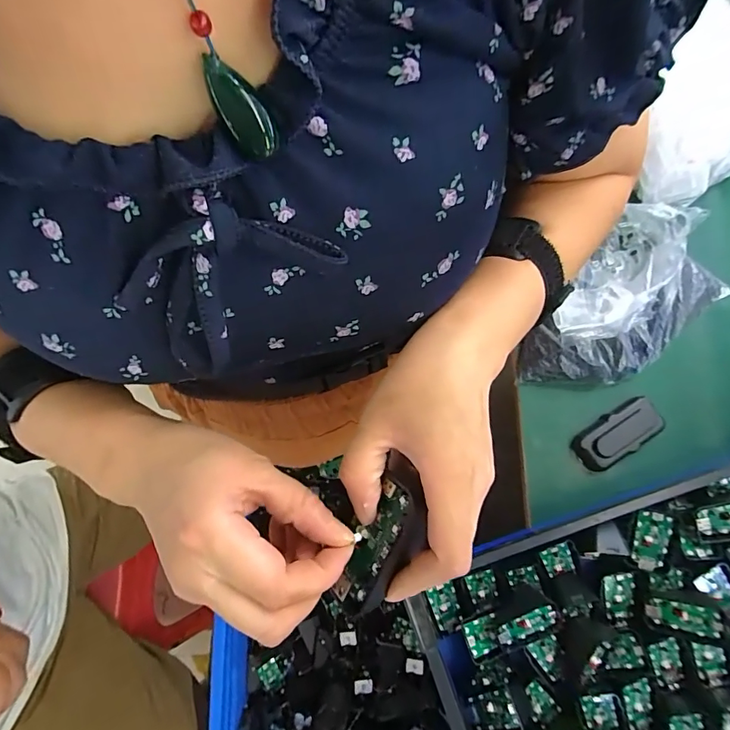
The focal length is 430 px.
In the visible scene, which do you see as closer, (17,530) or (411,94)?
(411,94)

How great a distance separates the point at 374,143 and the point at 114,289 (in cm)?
11.7

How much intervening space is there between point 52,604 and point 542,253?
0.763m

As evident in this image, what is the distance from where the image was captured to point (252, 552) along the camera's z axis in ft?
0.582

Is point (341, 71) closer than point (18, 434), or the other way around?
point (341, 71)

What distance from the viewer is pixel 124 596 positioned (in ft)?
2.558

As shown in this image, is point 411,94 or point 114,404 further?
point 114,404

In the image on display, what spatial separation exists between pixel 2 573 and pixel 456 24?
2.563 feet

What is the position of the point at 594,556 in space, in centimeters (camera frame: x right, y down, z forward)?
(24.9, 20.8, 45.2)

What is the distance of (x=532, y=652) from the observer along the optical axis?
445mm

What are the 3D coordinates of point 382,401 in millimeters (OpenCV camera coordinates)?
(9, 18, 213)

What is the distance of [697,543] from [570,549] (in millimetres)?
131

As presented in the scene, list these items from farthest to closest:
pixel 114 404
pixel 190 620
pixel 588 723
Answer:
pixel 190 620 > pixel 588 723 > pixel 114 404

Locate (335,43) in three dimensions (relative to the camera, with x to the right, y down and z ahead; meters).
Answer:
(-0.009, -0.102, 0.143)

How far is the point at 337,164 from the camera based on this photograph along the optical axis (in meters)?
0.166

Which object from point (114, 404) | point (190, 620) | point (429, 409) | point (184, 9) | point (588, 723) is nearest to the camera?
point (184, 9)

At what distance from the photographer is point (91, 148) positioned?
0.484 feet

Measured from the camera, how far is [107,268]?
17.4 cm

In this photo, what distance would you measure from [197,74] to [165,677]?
86.6cm

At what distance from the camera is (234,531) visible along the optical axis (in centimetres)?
17.9

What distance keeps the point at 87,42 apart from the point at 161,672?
33.95 inches

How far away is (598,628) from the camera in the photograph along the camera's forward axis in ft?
1.420

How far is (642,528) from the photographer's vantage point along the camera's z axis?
43.5 cm
